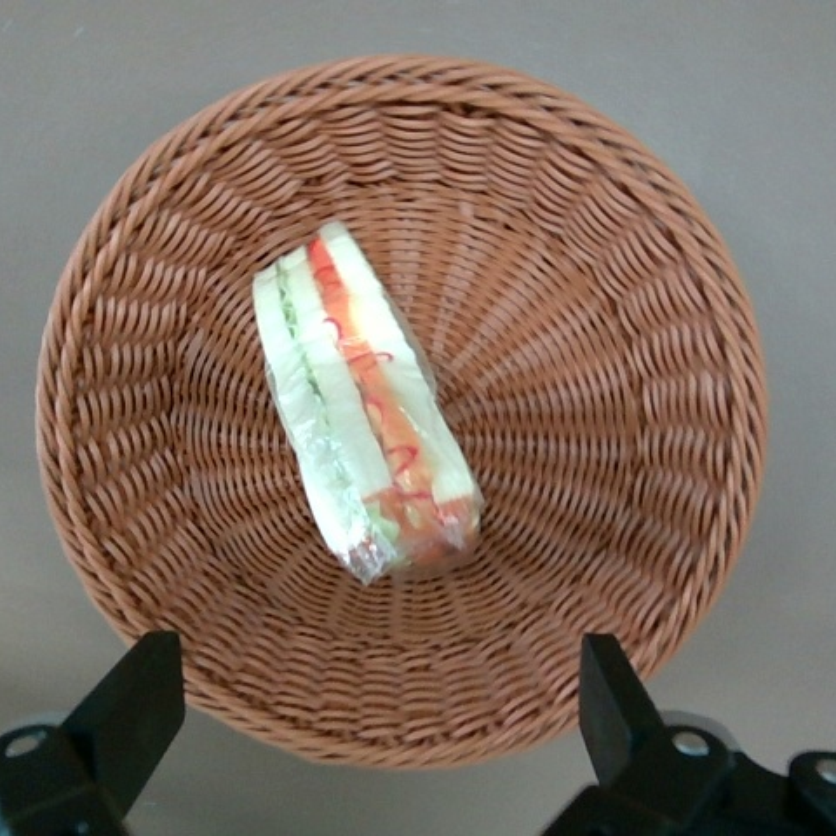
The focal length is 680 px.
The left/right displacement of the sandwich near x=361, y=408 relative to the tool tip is 12 millimetres left.
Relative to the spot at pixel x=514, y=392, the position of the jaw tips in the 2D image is lower.
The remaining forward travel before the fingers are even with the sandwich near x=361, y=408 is 64 millimetres.
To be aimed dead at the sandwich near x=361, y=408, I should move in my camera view up.
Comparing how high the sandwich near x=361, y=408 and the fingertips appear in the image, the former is higher.
